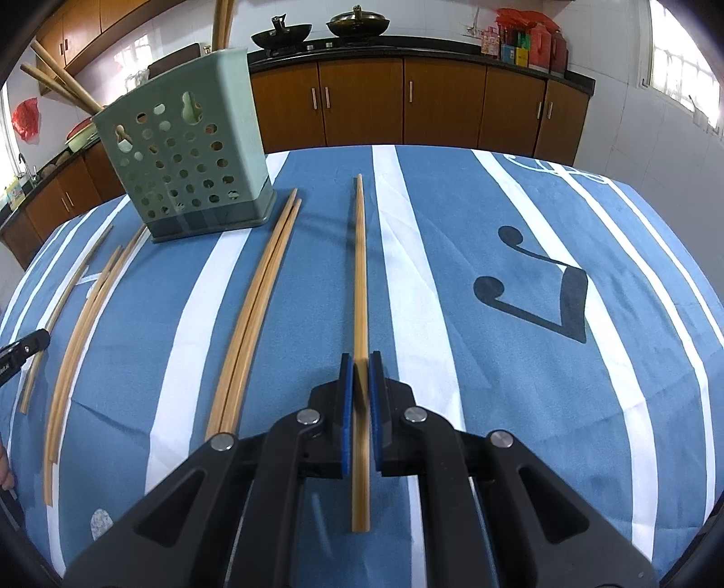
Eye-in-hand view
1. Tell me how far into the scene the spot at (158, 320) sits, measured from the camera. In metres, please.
0.153 m
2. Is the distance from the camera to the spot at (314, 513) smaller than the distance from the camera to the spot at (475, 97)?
yep
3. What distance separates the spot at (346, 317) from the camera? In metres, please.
0.150 m
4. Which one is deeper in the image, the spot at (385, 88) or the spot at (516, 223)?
the spot at (385, 88)
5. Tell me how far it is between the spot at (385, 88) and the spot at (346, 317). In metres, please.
1.279 m
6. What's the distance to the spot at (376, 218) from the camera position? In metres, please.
0.209 m
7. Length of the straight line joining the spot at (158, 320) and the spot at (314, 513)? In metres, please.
0.155 m
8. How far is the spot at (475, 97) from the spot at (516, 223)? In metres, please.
1.292 m
